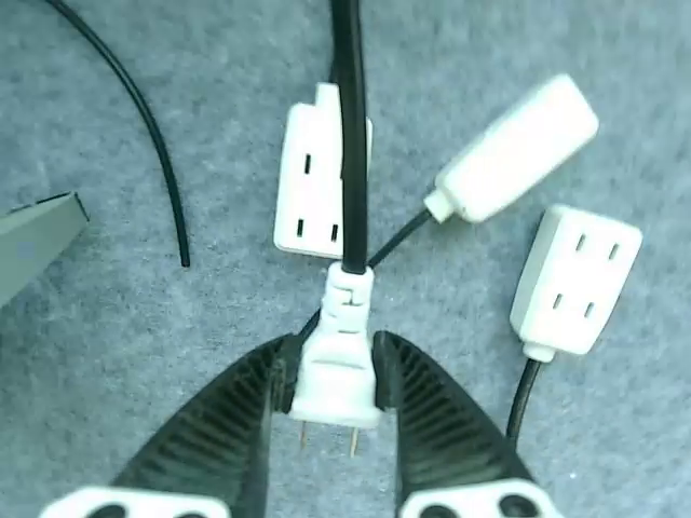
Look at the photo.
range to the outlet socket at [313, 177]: 16 centimeters.
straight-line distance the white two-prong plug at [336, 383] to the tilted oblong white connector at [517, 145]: 9 centimeters.
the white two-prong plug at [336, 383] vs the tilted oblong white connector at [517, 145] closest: The white two-prong plug.
